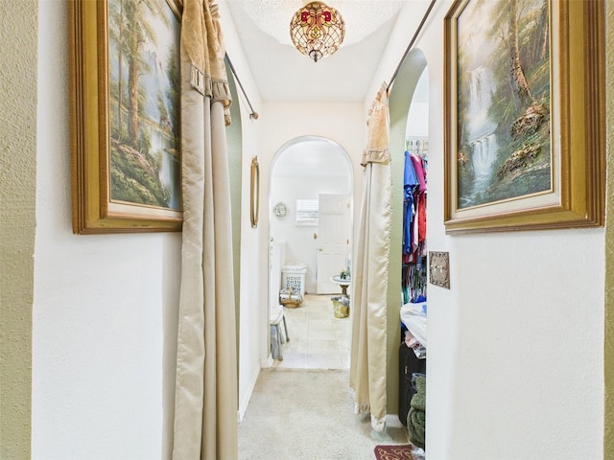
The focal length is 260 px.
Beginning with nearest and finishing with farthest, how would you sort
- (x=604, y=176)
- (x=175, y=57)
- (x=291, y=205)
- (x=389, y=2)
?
(x=604, y=176), (x=175, y=57), (x=389, y=2), (x=291, y=205)

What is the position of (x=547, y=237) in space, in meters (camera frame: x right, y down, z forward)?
(0.48, 0.01, 0.53)

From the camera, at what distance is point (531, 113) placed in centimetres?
56

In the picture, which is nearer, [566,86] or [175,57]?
[566,86]

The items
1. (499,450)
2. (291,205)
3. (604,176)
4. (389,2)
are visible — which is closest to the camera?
(604,176)

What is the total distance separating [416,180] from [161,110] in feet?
5.30

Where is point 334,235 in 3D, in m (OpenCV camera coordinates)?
(0.56, 0.11, 5.45)

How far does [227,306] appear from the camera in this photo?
3.37 feet

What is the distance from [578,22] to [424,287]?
5.57 ft

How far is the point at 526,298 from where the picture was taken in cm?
59

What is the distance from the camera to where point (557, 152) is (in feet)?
1.63

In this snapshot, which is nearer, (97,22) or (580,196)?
(580,196)

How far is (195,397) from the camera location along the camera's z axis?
882mm

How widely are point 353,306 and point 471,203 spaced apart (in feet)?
4.73

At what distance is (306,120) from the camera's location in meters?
2.47

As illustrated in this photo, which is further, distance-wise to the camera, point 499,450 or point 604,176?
point 499,450

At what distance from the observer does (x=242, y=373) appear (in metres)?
1.85

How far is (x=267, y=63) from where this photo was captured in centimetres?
195

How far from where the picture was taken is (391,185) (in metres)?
1.76

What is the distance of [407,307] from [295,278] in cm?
353

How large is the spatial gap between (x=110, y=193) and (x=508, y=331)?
0.98 metres

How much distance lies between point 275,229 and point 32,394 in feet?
17.4

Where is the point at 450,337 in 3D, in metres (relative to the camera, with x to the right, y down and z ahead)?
(0.50, 0.38, 0.92)
